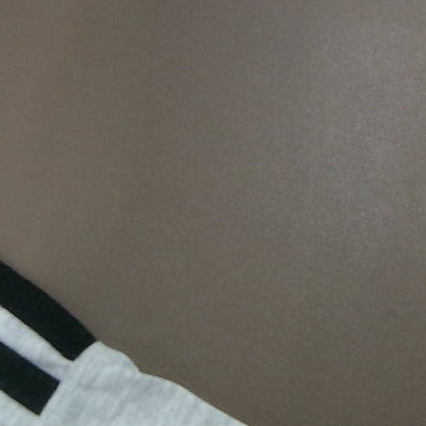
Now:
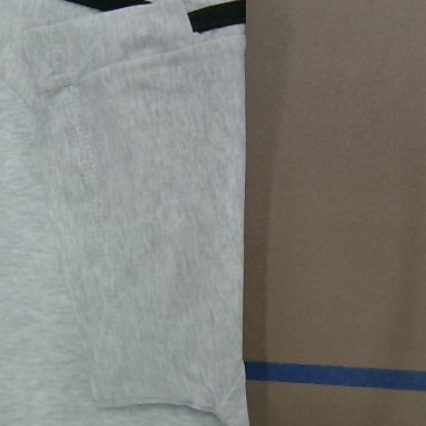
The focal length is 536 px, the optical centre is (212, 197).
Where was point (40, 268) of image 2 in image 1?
out of view
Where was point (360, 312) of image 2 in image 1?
out of view
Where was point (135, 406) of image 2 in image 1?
out of view
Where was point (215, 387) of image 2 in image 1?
out of view
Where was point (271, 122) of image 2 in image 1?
out of view
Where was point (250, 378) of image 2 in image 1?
out of view
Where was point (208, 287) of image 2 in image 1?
out of view
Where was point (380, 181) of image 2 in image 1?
out of view
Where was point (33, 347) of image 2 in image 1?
out of view
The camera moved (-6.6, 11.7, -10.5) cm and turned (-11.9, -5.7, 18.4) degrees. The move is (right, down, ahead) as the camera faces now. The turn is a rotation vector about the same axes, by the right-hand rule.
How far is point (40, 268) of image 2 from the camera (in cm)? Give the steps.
Same point in image 1: out of view, so can't triangulate
Estimated depth ≈ 29.6 cm
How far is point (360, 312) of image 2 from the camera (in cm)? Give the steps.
Same point in image 1: out of view, so can't triangulate
Estimated depth ≈ 27.5 cm
